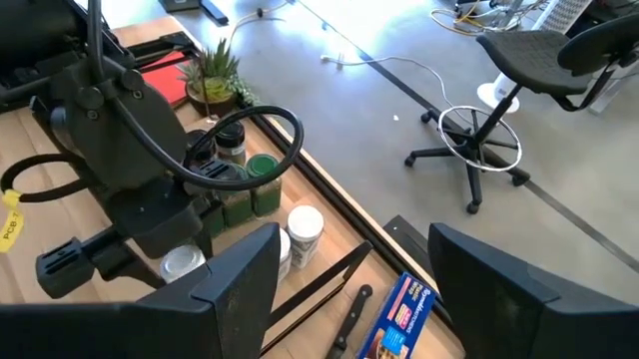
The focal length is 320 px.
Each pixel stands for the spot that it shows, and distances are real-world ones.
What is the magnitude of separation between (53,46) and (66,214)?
1.330ft

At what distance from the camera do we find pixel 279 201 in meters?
0.503

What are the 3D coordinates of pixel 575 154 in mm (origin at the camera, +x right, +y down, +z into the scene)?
(1594, -166, 2047)

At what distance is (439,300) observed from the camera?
511 millimetres

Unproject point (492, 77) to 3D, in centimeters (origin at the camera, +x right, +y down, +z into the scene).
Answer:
(126.4, -78.0, 243.7)

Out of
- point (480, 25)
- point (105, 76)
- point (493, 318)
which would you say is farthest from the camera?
point (480, 25)

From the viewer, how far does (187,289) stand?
6.3 cm

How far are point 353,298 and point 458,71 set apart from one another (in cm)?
235.6

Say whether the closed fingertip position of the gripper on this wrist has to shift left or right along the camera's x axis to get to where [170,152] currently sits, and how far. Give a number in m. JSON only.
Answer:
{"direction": "left", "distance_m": 0.117}

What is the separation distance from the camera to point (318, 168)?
64.5 centimetres

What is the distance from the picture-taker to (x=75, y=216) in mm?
515

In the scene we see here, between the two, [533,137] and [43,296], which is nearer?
[43,296]

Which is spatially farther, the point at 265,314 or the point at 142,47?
the point at 142,47

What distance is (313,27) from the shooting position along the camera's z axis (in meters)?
2.482

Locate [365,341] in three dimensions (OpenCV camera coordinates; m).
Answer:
(0.054, 0.218, 0.435)

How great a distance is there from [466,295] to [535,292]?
0.89 inches

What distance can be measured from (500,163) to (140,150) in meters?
1.867

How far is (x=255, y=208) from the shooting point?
1.609ft

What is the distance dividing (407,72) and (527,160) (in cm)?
97.4

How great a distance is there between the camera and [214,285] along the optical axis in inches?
2.52

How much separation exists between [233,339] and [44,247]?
1.907 feet

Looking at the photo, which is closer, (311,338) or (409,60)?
(311,338)

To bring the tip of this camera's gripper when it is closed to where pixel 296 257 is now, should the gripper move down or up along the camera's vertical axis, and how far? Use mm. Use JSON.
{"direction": "down", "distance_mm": 89}

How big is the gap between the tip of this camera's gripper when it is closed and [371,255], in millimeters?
468

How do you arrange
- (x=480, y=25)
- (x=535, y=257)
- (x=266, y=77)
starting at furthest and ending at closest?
(x=480, y=25), (x=266, y=77), (x=535, y=257)

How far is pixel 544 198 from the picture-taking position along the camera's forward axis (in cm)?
178.3

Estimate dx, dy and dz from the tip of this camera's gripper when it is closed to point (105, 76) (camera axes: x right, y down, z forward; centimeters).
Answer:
(-14.0, -7.9, 7.9)
